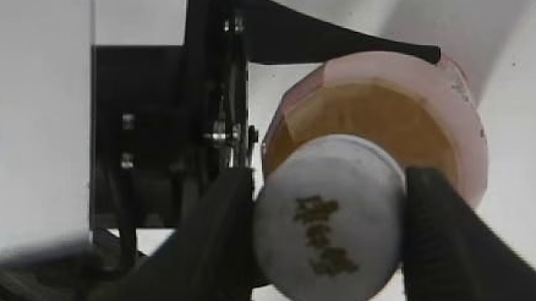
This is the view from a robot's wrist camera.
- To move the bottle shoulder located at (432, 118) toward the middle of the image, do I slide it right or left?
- Left
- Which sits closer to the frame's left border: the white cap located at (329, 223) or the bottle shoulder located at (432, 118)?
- The white cap
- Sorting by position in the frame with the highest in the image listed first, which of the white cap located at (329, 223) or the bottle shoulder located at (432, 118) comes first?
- The bottle shoulder
